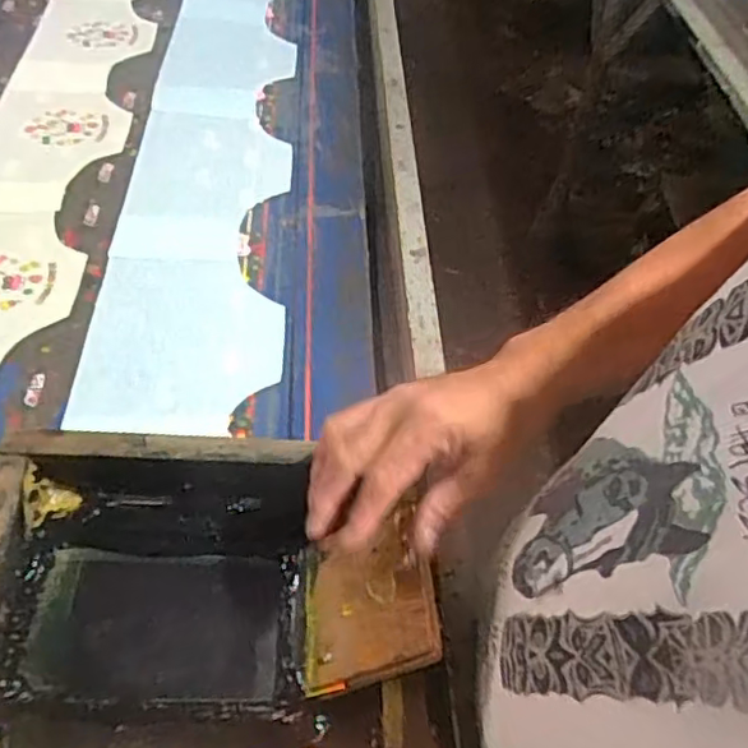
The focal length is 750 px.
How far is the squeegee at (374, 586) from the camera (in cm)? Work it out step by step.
Edges: (406, 493), (405, 673)
Physical size ≈ 11.2 cm
Size in the image = √((406 − 405)² + (673 − 493)²) = 180 px
Distance from the camera = focal length × physical size / size in the image = 750 × 11.2 / 180 = 46.7 cm
